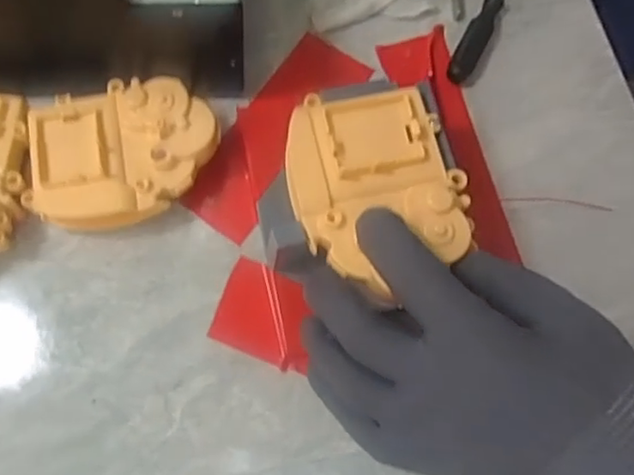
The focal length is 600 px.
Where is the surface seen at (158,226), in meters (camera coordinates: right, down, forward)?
(-0.088, -0.006, 0.318)

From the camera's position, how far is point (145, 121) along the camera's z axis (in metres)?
0.300

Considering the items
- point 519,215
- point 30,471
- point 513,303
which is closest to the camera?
point 513,303

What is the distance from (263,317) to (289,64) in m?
0.154

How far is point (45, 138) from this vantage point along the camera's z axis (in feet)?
0.962

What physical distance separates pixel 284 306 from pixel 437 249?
0.085 meters

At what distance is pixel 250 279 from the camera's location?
1.029ft

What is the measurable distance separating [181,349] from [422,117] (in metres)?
0.162

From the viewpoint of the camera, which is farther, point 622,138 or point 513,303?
point 622,138

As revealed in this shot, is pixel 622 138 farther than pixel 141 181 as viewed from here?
Yes

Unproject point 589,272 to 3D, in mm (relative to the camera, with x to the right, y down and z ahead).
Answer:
(138, 18, 337)

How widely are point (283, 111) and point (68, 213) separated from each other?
0.133 m

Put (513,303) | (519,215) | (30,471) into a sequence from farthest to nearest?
(519,215)
(30,471)
(513,303)

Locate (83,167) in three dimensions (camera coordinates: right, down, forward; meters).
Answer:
(-0.120, -0.036, 0.292)

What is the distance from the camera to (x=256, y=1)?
36.4 cm

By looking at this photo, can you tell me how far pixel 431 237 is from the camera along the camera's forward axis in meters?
0.264

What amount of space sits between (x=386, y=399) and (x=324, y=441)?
0.071m

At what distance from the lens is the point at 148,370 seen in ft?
0.964

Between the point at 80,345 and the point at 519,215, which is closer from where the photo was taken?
the point at 80,345

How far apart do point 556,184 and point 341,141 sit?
134 mm

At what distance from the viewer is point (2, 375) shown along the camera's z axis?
0.937 feet

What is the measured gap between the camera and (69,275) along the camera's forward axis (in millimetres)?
305

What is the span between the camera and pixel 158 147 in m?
0.298
